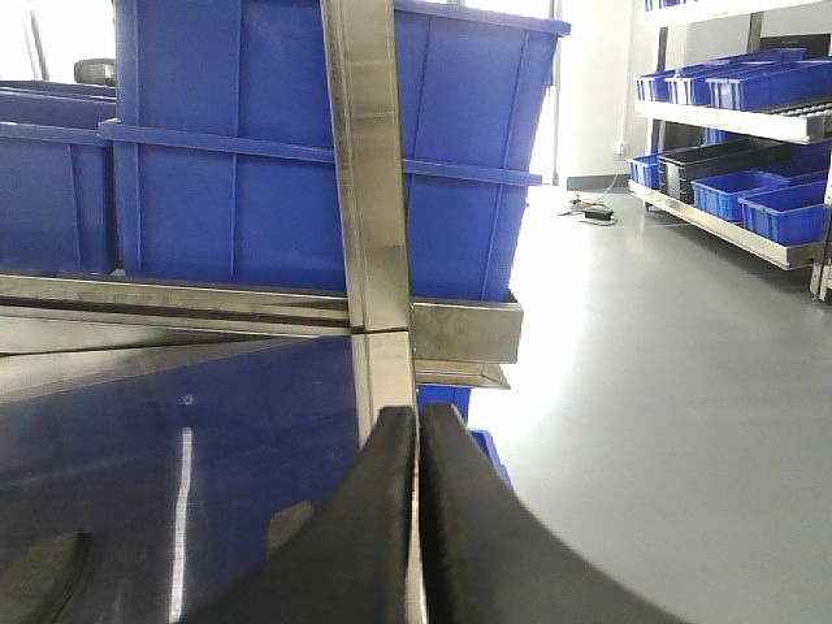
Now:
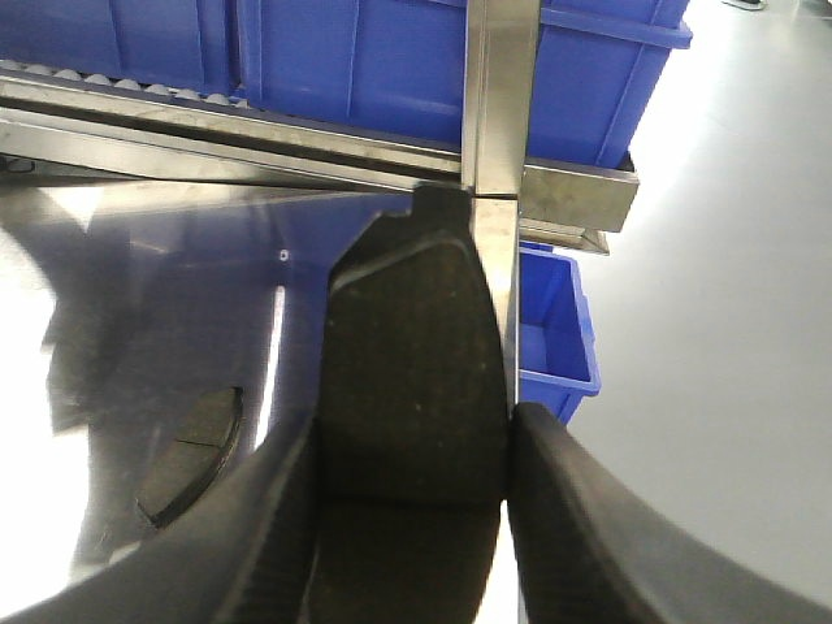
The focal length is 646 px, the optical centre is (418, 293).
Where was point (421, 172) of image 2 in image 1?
[311, 321]
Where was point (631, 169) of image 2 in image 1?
[514, 301]
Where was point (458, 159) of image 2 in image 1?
[345, 305]
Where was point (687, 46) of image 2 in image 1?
[539, 183]
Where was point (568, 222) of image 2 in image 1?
[465, 359]
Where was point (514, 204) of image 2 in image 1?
[405, 335]
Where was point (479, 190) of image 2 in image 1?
[369, 327]
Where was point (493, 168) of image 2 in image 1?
[380, 303]
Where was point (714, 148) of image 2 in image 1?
[600, 334]
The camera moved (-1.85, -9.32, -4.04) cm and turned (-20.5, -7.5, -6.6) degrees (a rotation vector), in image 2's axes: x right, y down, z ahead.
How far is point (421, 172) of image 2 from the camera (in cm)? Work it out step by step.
In image 1: (311, 321)
Lens distortion: small
With the camera's turn undone = (311, 321) rotated by (20.5, 7.5, 6.6) degrees = (405, 76)
Disparity in y = 76 - 172 = -96 px
Pixels from centre = 76 - 293 = -217 px
Depth = (focal length × move down - pixels from centre × move ahead) / disparity = (646 × (-9.32) - (-217) × (-4.04)) / (-96) = (-6020.72 - 876.68) / (-96) = -6897.4 / (-96) = 71.8 cm
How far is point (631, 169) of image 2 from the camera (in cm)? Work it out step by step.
In image 1: (514, 301)
Lens distortion: small
With the camera's turn undone = (514, 301) rotated by (20.5, 7.5, 6.6) degrees = (624, 75)
Disparity in y = 75 - 169 = -94 px
Pixels from centre = 75 - 293 = -218 px
Depth = (focal length × move down - pixels from centre × move ahead) / disparity = (646 × (-9.32) - (-218) × (-4.04)) / (-94) = (-6020.72 - 880.72) / (-94) = -6901.44 / (-94) = 73.4 cm
